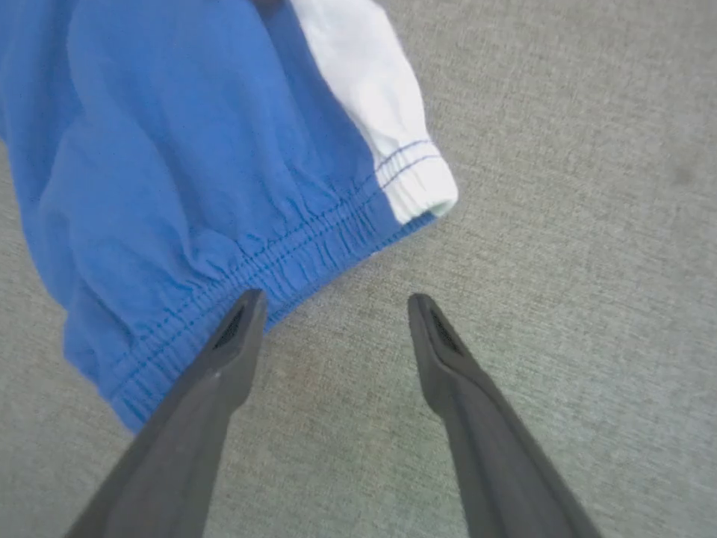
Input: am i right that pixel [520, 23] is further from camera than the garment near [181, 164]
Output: Yep
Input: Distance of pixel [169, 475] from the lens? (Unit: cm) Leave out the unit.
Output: 6
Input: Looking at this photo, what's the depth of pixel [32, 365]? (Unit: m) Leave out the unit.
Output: 0.13
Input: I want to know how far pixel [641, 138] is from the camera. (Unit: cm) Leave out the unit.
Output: 13
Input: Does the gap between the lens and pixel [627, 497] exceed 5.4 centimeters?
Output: Yep
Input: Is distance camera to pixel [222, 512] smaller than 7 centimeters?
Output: Nope
